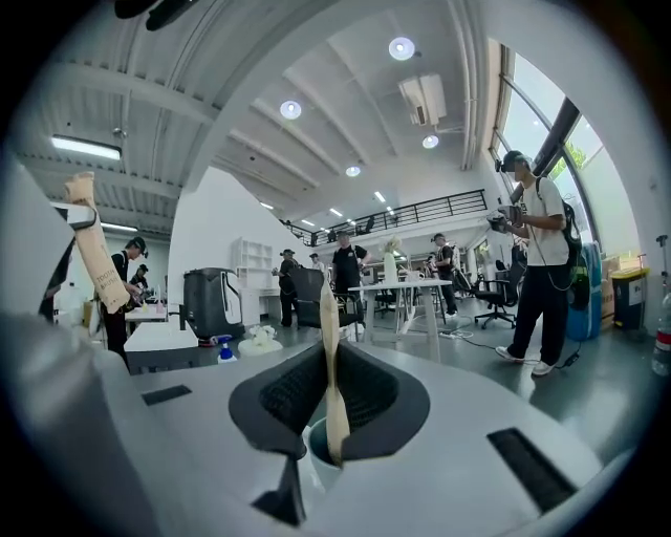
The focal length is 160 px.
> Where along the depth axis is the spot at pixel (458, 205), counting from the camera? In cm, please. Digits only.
475.8
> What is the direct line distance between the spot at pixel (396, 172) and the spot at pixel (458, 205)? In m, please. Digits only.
2.823
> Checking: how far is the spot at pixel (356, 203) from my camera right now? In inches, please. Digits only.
296.5
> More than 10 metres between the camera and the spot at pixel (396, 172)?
no
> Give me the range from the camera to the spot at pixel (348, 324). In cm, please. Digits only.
144.6
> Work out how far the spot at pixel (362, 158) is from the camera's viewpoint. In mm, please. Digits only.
6010
